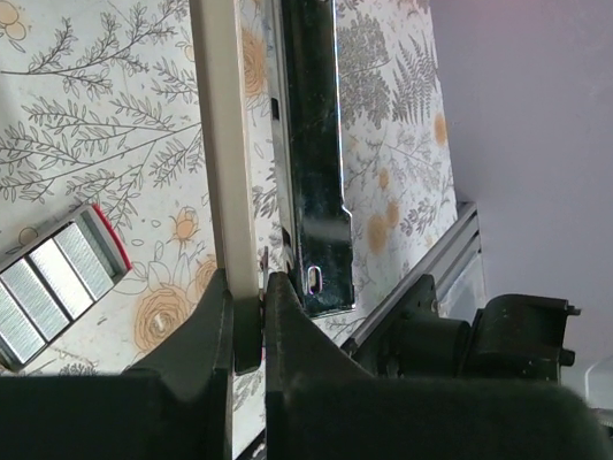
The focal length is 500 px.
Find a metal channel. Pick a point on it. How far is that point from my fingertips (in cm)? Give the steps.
Where the fingertips would meet: at (254, 280), depth ≈ 14.9 cm
Metal channel: at (314, 215), depth ≈ 12.8 cm
Forward = object depth - fingertip depth = 12.8 - 14.9 = -2.1 cm
Right of the fingertips ≈ 1.6 cm
Down from the fingertips ≈ -1.9 cm
Straight-line distance = √(forward² + right² + down²) = √((-2.1)² + 1.6² + (-1.9)²) = 3.3 cm
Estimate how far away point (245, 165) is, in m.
0.11
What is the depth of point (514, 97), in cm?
62.9
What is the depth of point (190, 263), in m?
0.28
